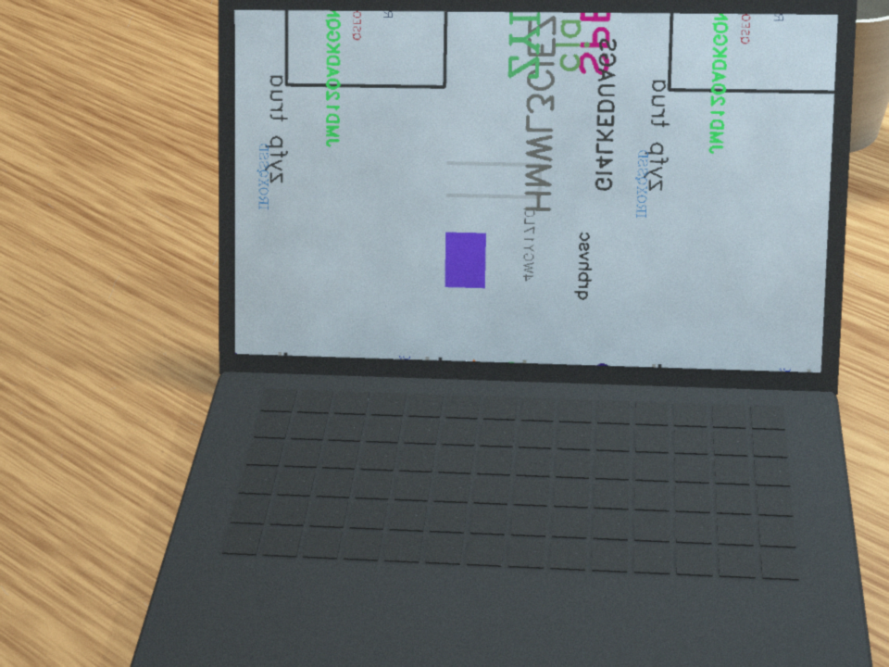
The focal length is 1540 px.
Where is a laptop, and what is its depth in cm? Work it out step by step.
Position in the image: (524, 341)
Edges: (219, 333), (840, 333)
Size in pixels = 840 − 219 = 621 px
Actual size ≈ 31.9 cm
Depth = focal length × actual size ÷ size in pixels = 1540 × 31.9 ÷ 621 = 79.1 cm
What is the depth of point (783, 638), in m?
0.666
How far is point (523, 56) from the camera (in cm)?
77.4
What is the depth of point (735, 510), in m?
0.721
